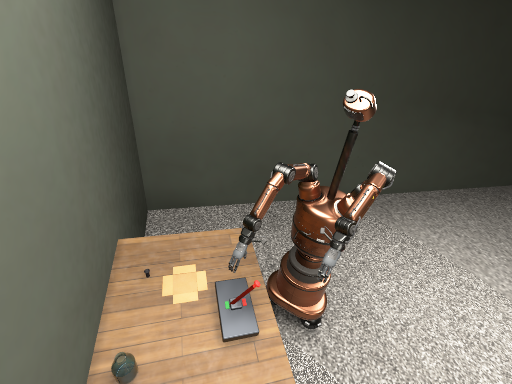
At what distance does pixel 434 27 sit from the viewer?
8.531 ft

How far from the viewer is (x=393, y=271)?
2.742 metres

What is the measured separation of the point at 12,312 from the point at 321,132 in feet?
9.462

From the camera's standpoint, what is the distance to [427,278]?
2.717m

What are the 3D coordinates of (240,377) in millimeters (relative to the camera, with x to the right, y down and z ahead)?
(-67, 807, 1150)

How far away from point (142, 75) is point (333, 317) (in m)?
2.620

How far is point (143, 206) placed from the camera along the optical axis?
277.4 centimetres

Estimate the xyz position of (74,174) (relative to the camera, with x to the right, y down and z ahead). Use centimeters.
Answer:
(-73.6, -7.1, 107.2)

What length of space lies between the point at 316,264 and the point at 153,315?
3.576ft

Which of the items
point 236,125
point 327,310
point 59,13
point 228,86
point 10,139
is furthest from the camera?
point 236,125

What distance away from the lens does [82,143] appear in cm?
117.8

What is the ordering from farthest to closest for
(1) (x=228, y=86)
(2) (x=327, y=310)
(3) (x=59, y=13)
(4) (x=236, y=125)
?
(4) (x=236, y=125) → (1) (x=228, y=86) → (2) (x=327, y=310) → (3) (x=59, y=13)

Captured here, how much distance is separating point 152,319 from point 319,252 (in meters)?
1.009

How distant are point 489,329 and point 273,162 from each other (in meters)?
2.539

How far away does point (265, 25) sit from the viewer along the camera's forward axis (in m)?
2.237

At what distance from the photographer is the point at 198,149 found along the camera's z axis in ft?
9.080

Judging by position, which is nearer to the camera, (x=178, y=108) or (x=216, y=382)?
(x=216, y=382)

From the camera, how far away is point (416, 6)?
2.441 metres

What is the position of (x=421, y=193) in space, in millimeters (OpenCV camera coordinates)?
(2537, 23, 4053)

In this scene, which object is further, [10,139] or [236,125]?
[236,125]

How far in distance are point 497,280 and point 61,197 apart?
3.857m

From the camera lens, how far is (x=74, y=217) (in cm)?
104.9

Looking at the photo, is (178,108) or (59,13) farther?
(178,108)
